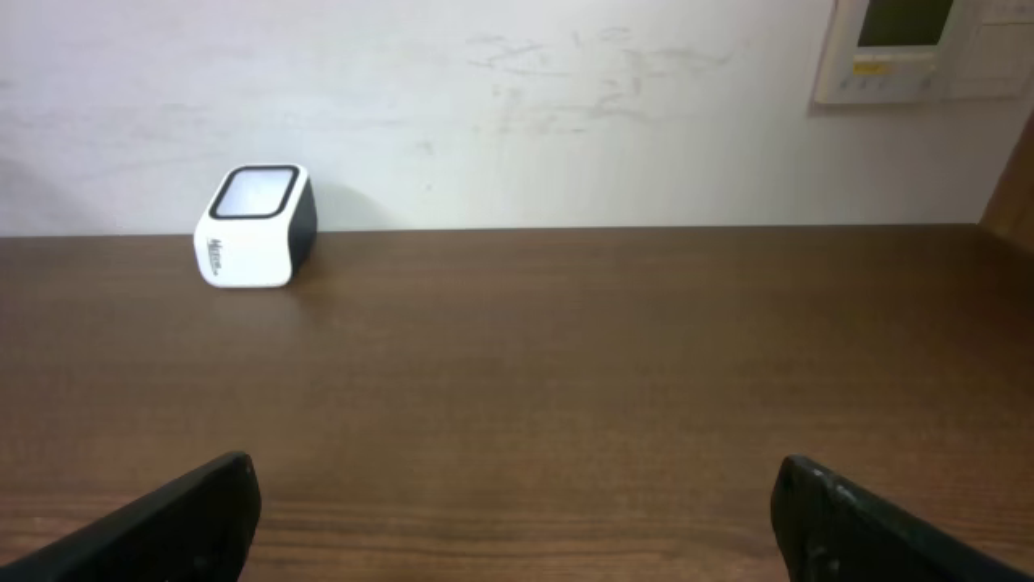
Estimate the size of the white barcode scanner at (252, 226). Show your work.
Physical size: about 11.5 cm
Opposite edges: (197, 226), (315, 226)
Apparent size = 315 - 197 = 118 px
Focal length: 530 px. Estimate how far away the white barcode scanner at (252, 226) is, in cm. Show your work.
Depth = focal length * physical size / apparent size = 530 * 11.5 / 118 = 51.7 cm
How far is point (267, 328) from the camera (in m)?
0.449
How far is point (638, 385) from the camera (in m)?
0.377
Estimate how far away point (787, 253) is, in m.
0.568
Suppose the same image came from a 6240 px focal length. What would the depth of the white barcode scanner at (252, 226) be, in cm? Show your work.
Depth = focal length * physical size / apparent size = 6240 * 11.5 / 118 = 608.1 cm
